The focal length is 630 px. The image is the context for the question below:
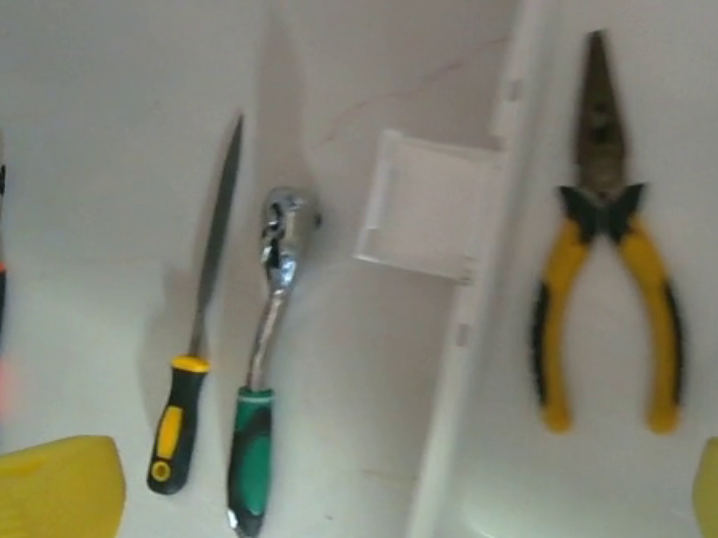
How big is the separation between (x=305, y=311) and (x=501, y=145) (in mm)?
127

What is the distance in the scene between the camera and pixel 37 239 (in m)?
0.326

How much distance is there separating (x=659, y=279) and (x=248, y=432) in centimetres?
17.6

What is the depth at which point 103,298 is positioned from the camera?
0.314m

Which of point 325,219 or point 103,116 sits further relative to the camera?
point 103,116

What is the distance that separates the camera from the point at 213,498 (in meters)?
0.293

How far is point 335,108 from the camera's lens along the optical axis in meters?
0.287

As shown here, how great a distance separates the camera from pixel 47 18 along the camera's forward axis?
33.3 centimetres

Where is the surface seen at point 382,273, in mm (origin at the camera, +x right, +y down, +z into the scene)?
(11, 2, 277)

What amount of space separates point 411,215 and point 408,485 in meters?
0.119

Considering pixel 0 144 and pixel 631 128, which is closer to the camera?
pixel 631 128

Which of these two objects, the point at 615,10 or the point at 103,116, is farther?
the point at 103,116

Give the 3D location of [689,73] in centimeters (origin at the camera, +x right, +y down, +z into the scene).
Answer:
(13.4, -7.9, 24.4)

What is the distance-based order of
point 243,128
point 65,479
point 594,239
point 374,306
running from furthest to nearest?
point 243,128 > point 374,306 > point 594,239 > point 65,479

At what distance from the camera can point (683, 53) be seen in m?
0.245

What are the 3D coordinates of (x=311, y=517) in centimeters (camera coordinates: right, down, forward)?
(-2.0, 10.8, 28.0)

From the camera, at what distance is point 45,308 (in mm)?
323

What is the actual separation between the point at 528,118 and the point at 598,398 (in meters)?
0.118

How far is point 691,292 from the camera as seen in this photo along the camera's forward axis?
0.240 meters

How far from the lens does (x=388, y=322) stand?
27.6 centimetres

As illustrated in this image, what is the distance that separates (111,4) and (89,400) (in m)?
0.197

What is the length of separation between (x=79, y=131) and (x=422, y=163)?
0.630 feet

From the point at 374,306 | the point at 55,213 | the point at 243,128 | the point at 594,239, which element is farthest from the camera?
the point at 55,213
